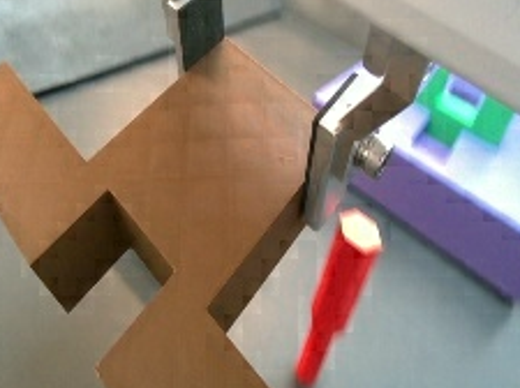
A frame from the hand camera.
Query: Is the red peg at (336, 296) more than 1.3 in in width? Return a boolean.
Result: false
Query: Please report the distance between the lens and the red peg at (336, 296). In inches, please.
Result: 7.7
